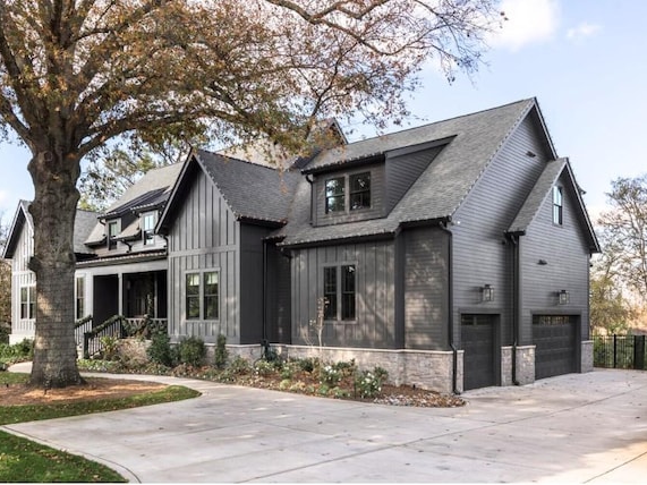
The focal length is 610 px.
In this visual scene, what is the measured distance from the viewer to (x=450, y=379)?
1520 cm

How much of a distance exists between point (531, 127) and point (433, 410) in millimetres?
10672

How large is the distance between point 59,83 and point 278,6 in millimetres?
5327

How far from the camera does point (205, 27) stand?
13.7 m

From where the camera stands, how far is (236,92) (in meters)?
14.9

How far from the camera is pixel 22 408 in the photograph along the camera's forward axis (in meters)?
12.2

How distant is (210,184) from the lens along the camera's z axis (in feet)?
64.9

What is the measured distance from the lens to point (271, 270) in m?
19.4

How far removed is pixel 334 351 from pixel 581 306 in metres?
9.61

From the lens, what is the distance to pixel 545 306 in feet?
62.8

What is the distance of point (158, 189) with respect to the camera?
26.6m

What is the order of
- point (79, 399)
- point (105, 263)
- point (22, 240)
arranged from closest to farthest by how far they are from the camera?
point (79, 399) < point (105, 263) < point (22, 240)

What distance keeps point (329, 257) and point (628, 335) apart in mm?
13068

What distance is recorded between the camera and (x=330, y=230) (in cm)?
1785

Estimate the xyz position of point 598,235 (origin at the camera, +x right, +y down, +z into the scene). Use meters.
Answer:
(14.28, -0.38, 32.06)

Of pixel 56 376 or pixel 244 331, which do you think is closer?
pixel 56 376

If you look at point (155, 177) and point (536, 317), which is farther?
point (155, 177)

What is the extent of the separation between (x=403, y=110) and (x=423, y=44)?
166 centimetres

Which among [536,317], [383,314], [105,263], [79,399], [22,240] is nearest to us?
[79,399]

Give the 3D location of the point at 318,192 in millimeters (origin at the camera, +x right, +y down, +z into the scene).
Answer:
(-139, -1534, 18687)

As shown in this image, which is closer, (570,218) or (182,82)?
(182,82)

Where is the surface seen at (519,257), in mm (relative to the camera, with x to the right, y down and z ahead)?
(5639, 440, 17752)

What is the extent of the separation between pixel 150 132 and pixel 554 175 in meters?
12.2
